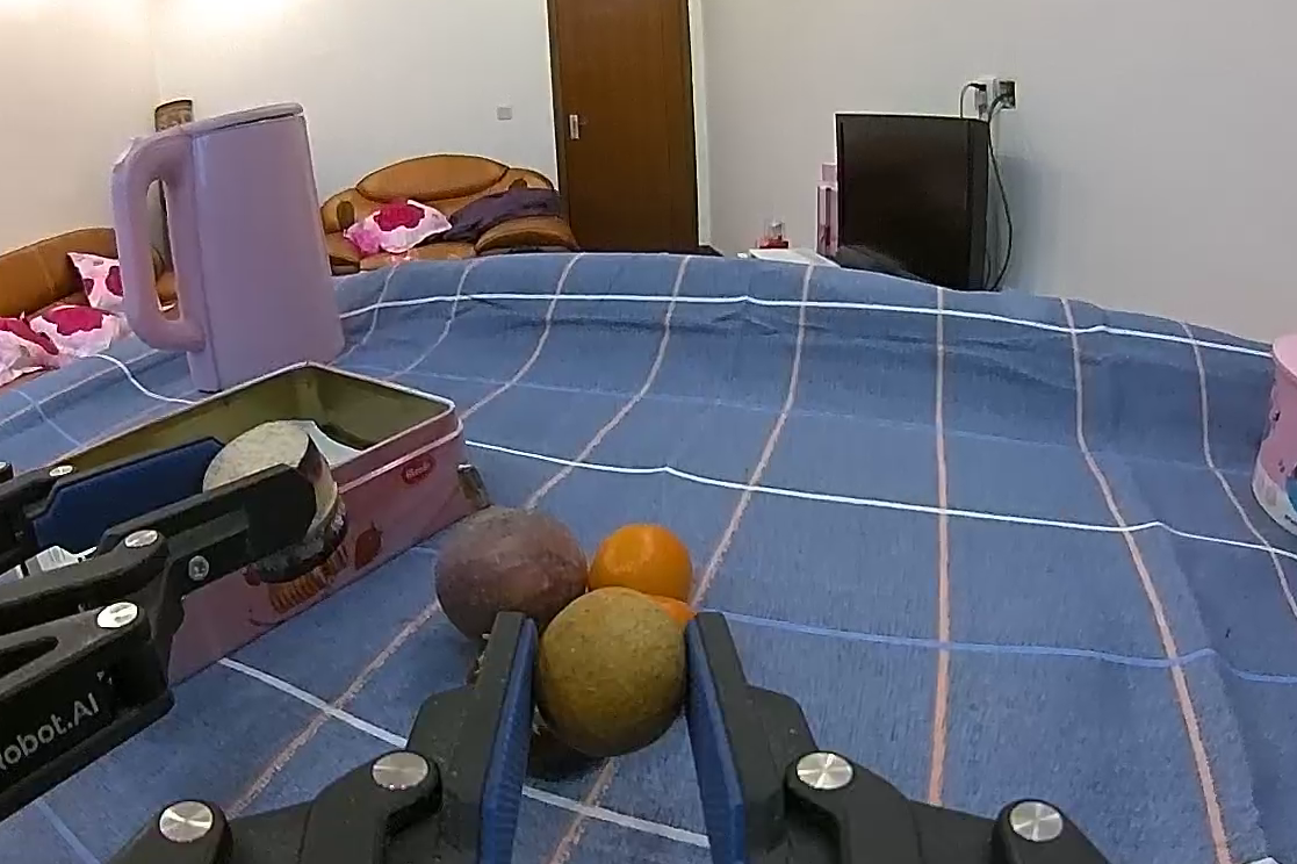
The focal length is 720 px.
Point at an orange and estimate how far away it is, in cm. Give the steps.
Pixel: (642, 559)
Edges: (595, 553), (691, 565)
Span in pixels = sqrt((691 - 595)^2 + (565 - 553)^2) = 97 px
Actual span ≈ 3.2 cm
Distance from the camera = focal length * actual span / span in pixels = 720 * 3.2 / 97 = 23.8 cm
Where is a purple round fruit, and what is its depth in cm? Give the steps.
Pixel: (508, 559)
Edges: (436, 581), (584, 557)
Span in pixels = sqrt((584 - 436)^2 + (581 - 557)^2) = 150 px
Actual span ≈ 4.8 cm
Distance from the camera = focal length * actual span / span in pixels = 720 * 4.8 / 150 = 23.0 cm
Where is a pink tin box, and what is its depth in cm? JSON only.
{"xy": [410, 480], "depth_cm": 28.9}
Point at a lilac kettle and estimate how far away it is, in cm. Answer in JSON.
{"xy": [256, 296], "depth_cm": 49.3}
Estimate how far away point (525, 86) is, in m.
4.004
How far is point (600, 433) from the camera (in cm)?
38.6
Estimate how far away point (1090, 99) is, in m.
1.075
